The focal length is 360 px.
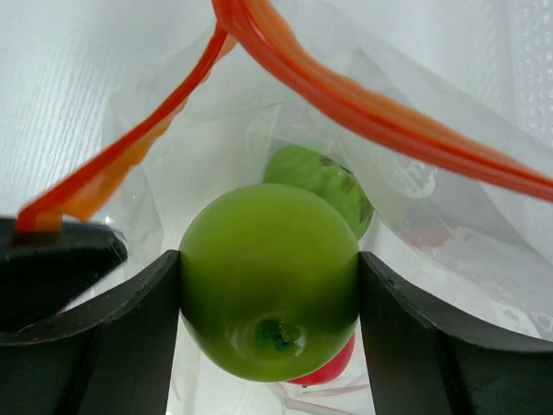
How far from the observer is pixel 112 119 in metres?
0.262

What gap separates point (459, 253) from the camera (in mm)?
283

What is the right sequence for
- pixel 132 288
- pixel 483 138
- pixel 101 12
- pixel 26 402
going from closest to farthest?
pixel 26 402, pixel 132 288, pixel 101 12, pixel 483 138

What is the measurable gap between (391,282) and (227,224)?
2.25 inches

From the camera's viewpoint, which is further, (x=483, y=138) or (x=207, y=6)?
(x=483, y=138)

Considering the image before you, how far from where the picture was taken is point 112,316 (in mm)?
82

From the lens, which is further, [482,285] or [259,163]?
[482,285]

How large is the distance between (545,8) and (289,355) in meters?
0.306

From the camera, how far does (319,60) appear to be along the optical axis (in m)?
0.260

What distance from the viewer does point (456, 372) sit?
6.7 centimetres

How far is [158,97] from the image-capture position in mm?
261

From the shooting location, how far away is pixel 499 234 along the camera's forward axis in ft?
0.921

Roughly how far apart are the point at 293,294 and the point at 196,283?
3.4cm

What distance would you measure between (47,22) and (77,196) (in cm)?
21.0

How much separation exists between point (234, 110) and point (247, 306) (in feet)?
0.596

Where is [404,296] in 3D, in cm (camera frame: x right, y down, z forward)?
(3.5, 2.4, 9.7)

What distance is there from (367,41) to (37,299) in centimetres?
25.4

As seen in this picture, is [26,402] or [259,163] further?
[259,163]

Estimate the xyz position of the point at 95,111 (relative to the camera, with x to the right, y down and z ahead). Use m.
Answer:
(-0.132, -0.070, 0.261)

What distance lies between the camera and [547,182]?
27.5 centimetres

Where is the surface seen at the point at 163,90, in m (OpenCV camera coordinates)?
(-0.082, -0.085, 0.260)

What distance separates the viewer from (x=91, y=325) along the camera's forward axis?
0.074 meters

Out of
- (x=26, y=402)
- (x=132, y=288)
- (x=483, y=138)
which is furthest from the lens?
(x=483, y=138)
